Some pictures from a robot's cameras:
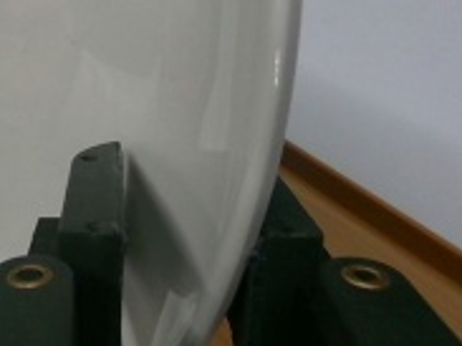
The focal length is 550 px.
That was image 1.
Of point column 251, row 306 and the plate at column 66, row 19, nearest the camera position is point column 251, row 306.
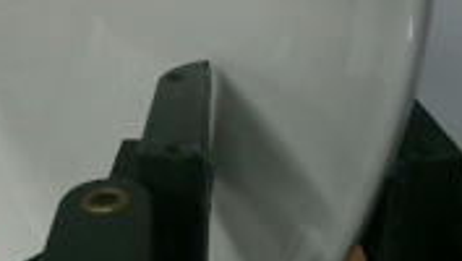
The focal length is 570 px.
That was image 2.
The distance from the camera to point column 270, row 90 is 88mm.
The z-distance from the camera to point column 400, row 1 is 64mm.
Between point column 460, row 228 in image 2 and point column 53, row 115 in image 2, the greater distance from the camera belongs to point column 53, row 115 in image 2.
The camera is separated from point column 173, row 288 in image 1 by 89mm.
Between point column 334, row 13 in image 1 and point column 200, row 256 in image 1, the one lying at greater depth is point column 334, row 13 in image 1.
